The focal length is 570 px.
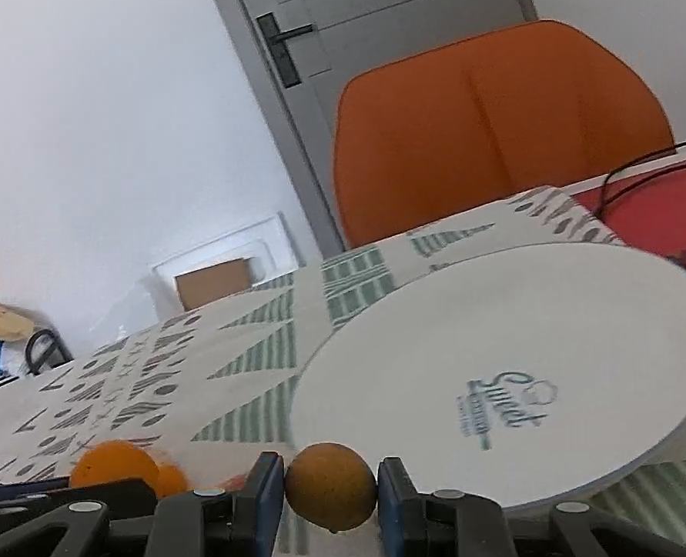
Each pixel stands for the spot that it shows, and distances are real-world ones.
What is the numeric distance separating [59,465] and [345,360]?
0.239 meters

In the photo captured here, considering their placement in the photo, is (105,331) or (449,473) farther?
(105,331)

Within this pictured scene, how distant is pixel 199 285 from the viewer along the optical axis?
1808mm

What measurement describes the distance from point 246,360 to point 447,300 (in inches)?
6.53

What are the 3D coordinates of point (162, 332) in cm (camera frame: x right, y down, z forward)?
(-18.4, 5.4, 56.7)

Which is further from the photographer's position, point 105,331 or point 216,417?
point 105,331

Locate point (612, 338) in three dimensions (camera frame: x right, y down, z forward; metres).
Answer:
(0.135, 0.028, 0.264)

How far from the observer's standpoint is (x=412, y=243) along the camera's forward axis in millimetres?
527

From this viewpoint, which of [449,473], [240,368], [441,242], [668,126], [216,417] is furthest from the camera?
[668,126]

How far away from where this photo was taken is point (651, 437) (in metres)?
0.171

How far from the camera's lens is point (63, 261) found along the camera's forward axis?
1816mm

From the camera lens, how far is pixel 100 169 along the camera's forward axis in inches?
67.53

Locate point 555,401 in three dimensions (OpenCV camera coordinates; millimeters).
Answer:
(101, 57, 254)

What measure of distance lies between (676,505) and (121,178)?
180.9 centimetres

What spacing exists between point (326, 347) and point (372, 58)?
58.15 inches

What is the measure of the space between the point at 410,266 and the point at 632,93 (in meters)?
0.473

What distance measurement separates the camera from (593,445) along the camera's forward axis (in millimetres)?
213

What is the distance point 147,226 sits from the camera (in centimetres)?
178.9

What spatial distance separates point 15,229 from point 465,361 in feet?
6.248

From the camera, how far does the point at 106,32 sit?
5.140 ft

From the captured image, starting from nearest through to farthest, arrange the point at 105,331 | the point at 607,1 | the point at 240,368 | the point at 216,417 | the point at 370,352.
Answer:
the point at 370,352, the point at 216,417, the point at 240,368, the point at 607,1, the point at 105,331

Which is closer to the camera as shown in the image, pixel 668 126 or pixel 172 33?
pixel 668 126

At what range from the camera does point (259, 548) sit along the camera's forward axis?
0.300 feet
